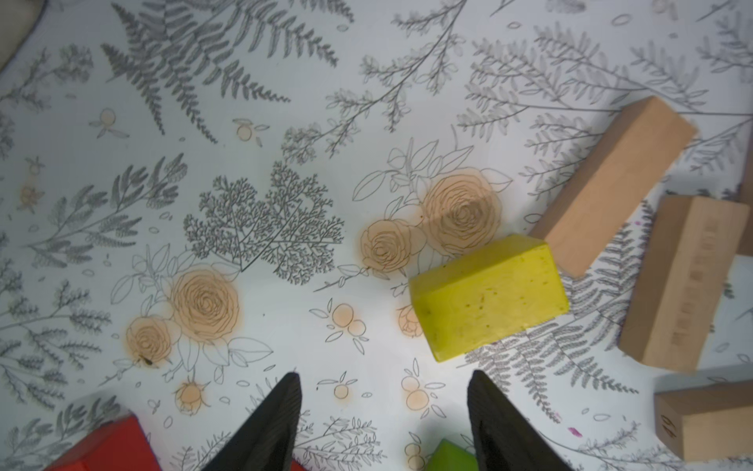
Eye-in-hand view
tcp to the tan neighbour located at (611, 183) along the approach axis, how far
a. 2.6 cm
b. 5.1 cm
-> b. 5.1 cm
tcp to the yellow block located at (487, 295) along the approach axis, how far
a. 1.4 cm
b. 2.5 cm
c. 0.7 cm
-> b. 2.5 cm
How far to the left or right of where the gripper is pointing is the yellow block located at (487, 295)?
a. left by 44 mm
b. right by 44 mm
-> b. right by 44 mm
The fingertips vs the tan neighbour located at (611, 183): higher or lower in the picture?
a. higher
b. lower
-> b. lower
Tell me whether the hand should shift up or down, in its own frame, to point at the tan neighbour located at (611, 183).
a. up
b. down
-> a. up
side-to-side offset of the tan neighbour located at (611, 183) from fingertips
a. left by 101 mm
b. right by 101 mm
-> b. right by 101 mm
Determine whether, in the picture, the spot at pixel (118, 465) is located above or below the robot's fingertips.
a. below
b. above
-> a. below
